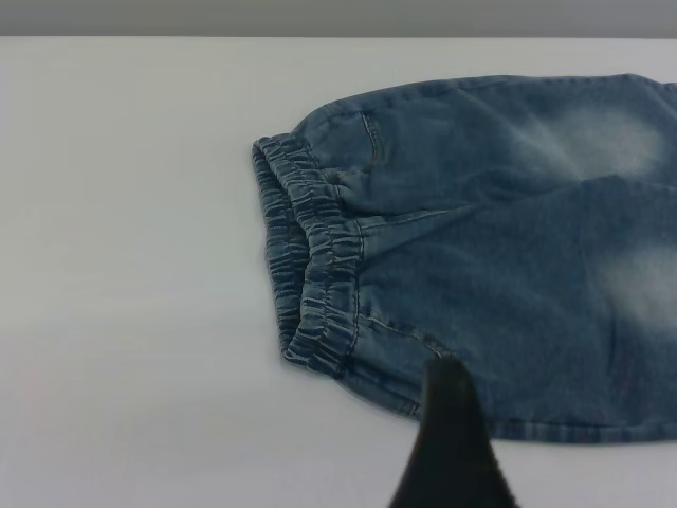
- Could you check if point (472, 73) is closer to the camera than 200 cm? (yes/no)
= Yes
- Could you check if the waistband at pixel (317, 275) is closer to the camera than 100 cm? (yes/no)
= Yes
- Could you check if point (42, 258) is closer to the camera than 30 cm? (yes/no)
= No
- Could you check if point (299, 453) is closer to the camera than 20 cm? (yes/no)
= No
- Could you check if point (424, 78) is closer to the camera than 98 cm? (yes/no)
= Yes
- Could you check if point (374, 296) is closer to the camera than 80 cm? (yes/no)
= Yes
